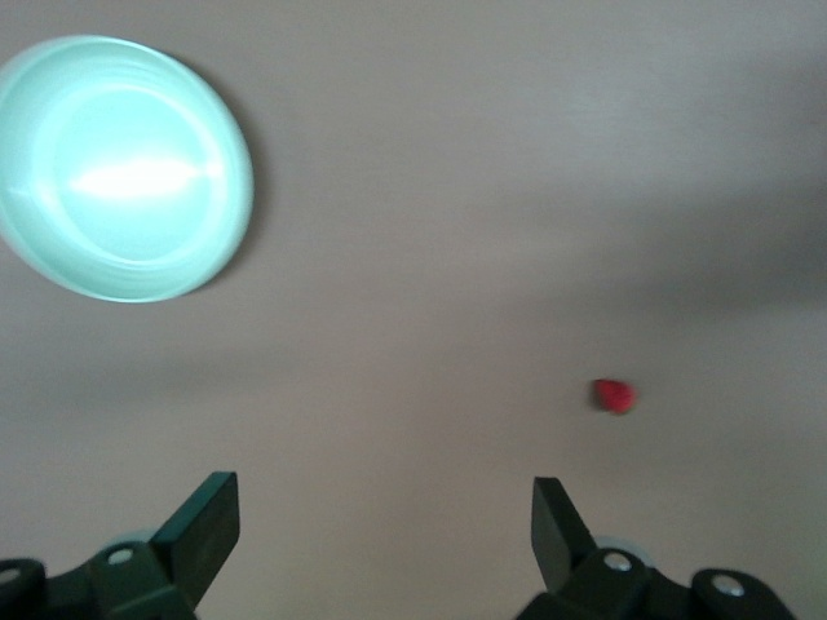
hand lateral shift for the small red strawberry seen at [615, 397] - 0.198 meters to the right
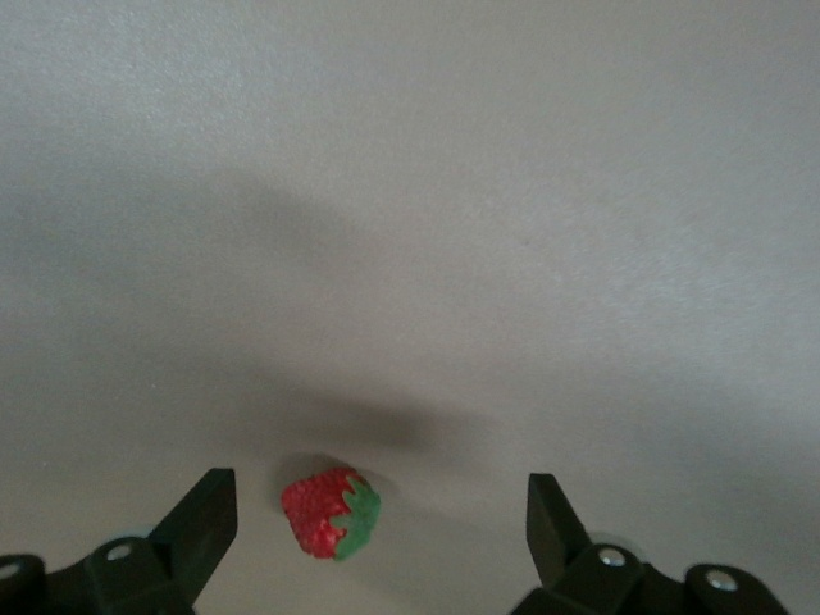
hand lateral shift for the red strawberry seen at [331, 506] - 0.019 meters to the left
